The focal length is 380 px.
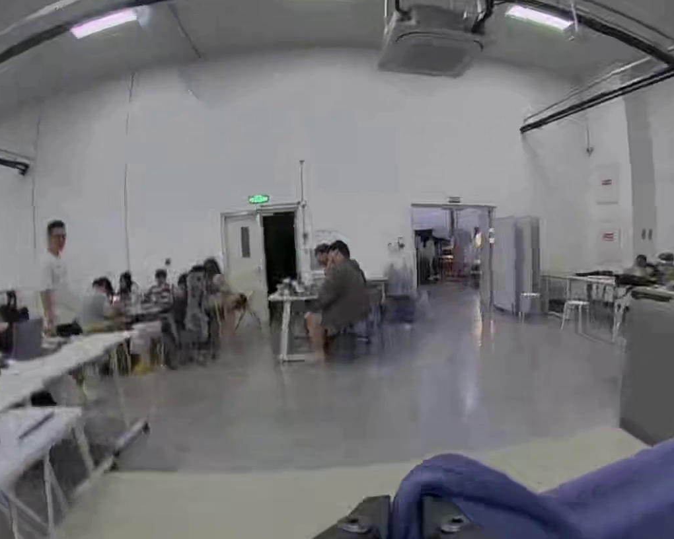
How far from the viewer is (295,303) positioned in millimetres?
4597

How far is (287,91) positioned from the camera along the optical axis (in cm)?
683.9

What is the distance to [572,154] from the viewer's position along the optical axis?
23.376 ft

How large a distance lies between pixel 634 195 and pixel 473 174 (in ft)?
10.950

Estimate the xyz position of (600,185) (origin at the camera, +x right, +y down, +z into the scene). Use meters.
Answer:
(5.569, -2.068, 6.758)

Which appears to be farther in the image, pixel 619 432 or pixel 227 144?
pixel 227 144

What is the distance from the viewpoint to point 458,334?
517.4cm

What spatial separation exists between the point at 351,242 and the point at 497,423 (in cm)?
496.0

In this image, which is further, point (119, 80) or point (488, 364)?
point (119, 80)

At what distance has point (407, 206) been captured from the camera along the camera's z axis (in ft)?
23.096

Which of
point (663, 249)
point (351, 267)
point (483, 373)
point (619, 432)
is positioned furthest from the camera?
point (663, 249)

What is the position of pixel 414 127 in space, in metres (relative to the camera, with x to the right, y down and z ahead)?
(1.414, -2.801, 6.984)

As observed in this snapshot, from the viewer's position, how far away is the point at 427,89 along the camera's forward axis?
22.839 ft

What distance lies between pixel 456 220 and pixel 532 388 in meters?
5.121

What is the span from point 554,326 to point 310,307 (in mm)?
3778

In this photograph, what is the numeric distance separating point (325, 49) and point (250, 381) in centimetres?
636.0

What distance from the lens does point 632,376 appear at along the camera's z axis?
102.8cm

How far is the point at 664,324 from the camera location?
2.932 feet

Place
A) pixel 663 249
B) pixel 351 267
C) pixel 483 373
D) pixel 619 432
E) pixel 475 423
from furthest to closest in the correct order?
pixel 663 249 > pixel 351 267 > pixel 483 373 > pixel 475 423 > pixel 619 432

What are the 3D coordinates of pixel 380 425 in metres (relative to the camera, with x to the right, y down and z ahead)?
(0.301, 1.141, 2.589)

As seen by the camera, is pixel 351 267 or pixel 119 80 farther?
pixel 119 80

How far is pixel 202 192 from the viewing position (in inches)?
268.85

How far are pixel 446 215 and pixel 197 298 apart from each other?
5.196 m
